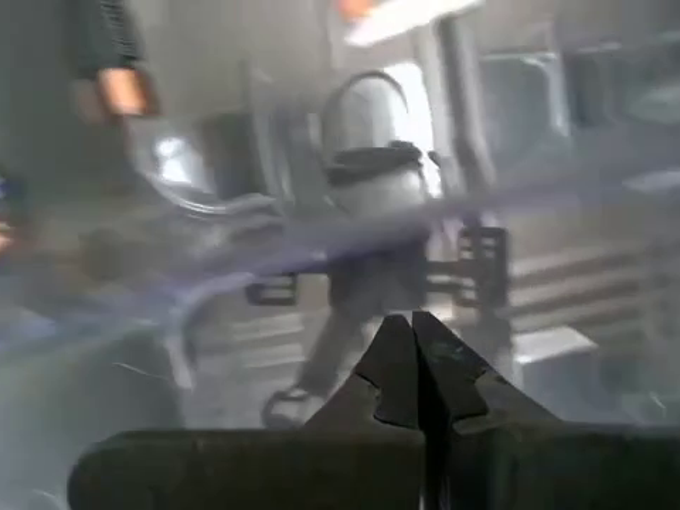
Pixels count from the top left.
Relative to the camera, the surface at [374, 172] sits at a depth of 16.5 centimetres.
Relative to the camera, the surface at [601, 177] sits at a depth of 16.0 centimetres.
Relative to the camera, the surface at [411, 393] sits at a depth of 6.8 centimetres.
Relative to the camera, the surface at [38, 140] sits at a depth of 17.5 centimetres.
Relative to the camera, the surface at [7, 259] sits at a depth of 18.1 centimetres.
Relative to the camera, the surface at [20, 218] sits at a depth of 17.9 centimetres.
